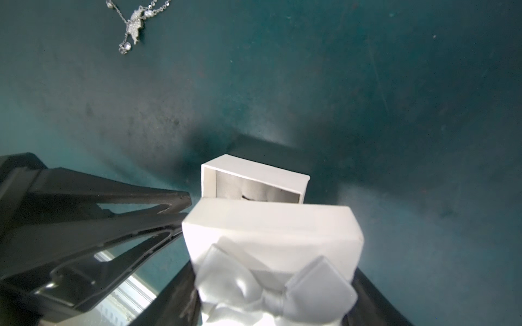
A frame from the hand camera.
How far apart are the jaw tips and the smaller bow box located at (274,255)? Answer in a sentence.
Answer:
Measured from the fingertips, the smaller bow box located at (274,255) is 3.4 cm away.
